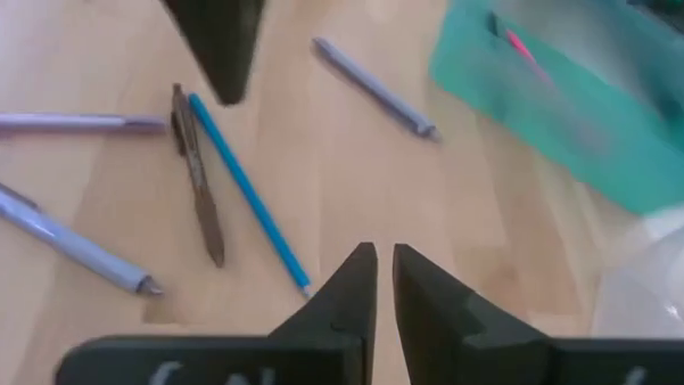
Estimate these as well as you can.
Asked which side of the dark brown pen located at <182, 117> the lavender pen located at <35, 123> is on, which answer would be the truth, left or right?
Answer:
left
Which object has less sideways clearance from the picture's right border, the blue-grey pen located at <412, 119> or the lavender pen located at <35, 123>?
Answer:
the blue-grey pen
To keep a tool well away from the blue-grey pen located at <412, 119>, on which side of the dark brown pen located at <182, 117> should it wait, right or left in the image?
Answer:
left
